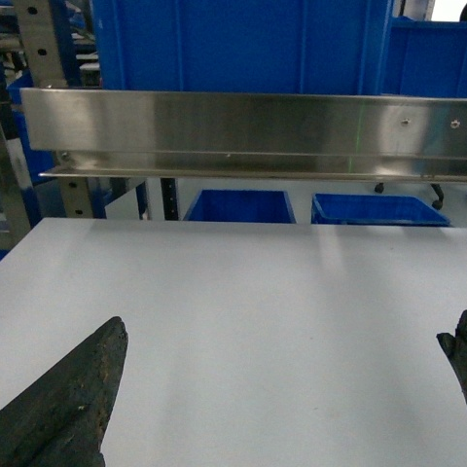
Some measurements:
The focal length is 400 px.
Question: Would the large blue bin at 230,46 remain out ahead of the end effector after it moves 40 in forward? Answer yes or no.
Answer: no

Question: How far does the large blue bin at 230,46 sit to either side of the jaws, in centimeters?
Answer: 3.8 left

